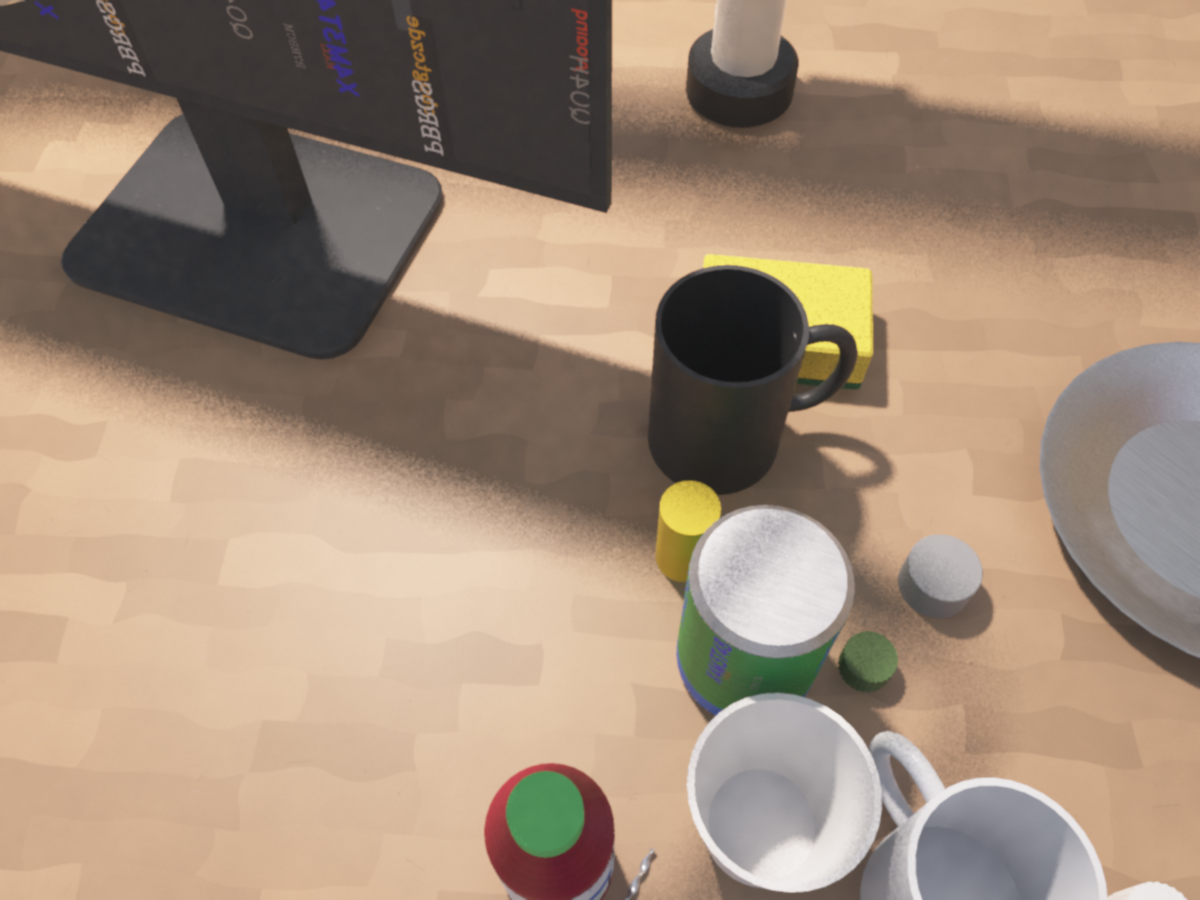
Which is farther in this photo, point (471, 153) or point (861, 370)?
point (861, 370)

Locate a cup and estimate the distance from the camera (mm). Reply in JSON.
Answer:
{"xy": [784, 793], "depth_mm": 518}

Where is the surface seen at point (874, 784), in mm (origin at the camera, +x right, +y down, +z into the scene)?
(118, 144, 446)

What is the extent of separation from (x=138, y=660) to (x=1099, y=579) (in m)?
0.518

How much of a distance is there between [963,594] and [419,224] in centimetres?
41.9

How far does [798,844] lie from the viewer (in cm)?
50.5

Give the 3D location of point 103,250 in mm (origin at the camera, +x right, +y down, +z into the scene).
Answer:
(-332, -133, 695)

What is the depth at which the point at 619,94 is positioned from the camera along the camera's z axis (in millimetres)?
784

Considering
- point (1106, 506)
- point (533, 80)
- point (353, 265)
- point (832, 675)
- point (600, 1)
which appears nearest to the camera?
point (600, 1)

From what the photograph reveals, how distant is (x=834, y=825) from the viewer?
0.484 metres

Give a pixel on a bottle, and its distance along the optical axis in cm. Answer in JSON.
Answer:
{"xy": [551, 835], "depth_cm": 39.7}

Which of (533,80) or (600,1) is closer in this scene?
(600,1)

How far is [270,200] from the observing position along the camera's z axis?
2.267ft

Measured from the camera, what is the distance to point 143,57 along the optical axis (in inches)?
23.60

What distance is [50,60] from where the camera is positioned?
0.633 m

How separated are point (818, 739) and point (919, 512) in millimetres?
178

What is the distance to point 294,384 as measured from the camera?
651 mm

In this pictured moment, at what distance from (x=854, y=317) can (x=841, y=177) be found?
0.525ft

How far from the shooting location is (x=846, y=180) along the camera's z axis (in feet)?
2.417
